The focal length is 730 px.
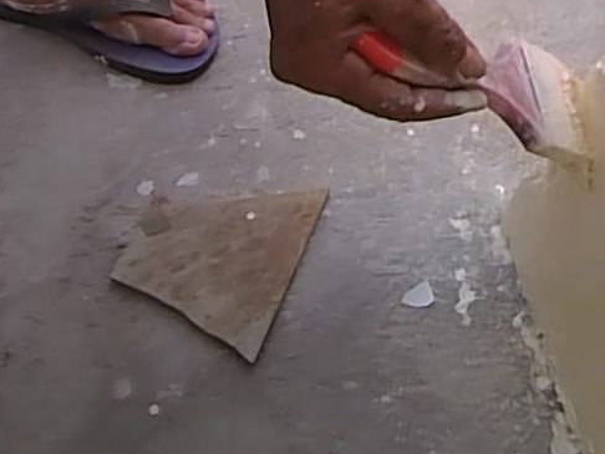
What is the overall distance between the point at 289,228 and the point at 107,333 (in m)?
0.157

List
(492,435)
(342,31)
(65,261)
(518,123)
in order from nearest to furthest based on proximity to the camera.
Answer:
(342,31)
(518,123)
(492,435)
(65,261)

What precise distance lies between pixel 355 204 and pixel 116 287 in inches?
7.75

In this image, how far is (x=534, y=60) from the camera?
0.403 m

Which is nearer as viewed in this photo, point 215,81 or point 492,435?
point 492,435

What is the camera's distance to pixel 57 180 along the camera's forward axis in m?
0.597

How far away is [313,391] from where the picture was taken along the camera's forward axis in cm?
51.6

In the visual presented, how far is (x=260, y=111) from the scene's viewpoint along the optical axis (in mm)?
633

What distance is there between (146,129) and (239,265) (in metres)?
0.162

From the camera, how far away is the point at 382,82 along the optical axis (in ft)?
1.086

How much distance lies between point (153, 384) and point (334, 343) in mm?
132

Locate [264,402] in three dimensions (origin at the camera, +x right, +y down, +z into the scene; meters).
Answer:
(-0.027, 0.121, 0.512)

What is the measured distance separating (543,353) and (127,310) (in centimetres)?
29.7

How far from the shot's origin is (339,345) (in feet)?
1.751

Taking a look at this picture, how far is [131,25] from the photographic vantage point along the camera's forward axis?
25.13 inches

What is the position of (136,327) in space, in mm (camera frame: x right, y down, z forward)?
(-122, 74, 536)

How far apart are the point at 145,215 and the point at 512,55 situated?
0.309m

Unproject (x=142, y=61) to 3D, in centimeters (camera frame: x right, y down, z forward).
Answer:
(-14.3, -14.8, 64.2)

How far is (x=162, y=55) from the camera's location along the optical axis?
0.642 m

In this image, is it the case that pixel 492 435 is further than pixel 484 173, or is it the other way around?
pixel 484 173

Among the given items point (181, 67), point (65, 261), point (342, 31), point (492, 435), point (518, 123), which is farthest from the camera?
point (181, 67)

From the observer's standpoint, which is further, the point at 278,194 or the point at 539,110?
the point at 278,194

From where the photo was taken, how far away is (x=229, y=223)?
570mm
